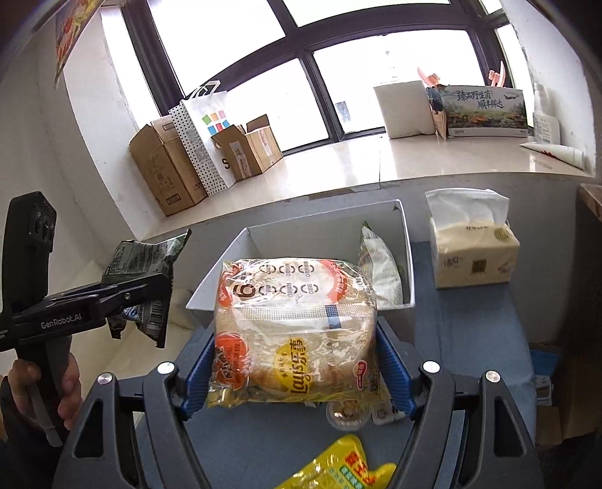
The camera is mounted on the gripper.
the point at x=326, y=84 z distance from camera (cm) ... 71.7
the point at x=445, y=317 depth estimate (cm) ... 26.4
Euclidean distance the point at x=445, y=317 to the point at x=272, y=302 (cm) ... 27.6
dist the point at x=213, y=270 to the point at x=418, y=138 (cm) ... 65.2
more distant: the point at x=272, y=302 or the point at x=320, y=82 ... point at x=320, y=82
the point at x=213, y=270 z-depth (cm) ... 35.5
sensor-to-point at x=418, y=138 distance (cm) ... 54.8
